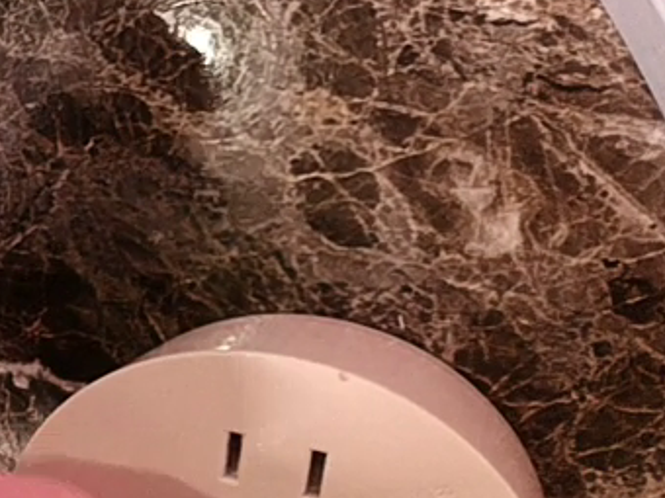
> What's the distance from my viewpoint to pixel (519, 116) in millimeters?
111 mm
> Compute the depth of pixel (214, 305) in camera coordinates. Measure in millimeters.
125 mm
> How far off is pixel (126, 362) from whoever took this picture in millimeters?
130 mm
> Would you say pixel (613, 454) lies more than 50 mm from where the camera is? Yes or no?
Yes
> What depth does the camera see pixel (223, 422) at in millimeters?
95 mm
